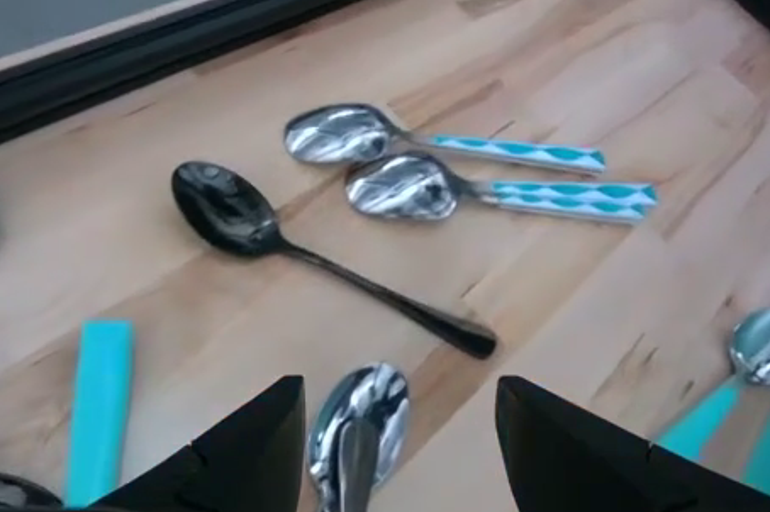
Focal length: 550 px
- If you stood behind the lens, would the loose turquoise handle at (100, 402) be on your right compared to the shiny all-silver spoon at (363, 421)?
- no
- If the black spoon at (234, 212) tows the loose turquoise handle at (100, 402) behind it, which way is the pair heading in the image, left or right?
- right
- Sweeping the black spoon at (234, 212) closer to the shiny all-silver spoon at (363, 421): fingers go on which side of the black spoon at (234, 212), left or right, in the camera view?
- left
